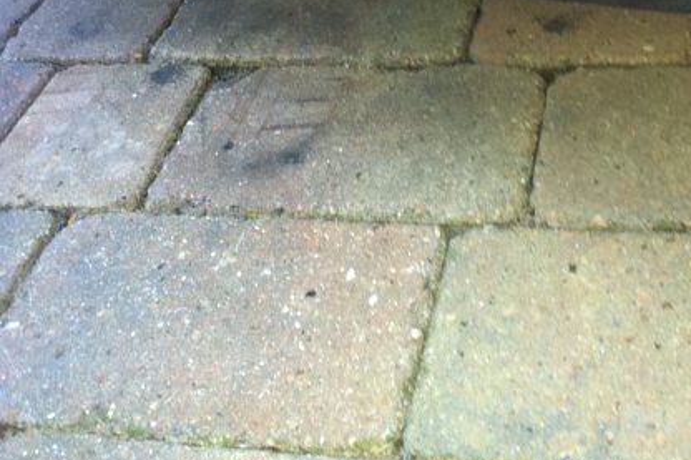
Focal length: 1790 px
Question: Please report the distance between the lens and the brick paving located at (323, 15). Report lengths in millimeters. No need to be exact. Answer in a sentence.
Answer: I'd estimate 1230 millimeters.

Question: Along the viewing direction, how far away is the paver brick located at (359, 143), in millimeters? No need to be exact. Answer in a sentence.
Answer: I'd estimate 1109 millimeters.

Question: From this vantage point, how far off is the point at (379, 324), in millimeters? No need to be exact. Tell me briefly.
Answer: 992 millimeters, roughly.

